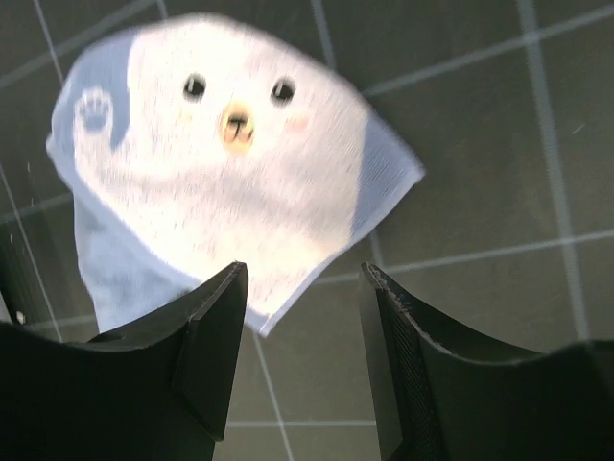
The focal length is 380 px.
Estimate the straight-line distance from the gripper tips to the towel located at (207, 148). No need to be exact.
13 centimeters in a straight line.
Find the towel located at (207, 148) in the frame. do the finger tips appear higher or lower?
In the frame, the finger tips appear lower than the towel located at (207, 148).
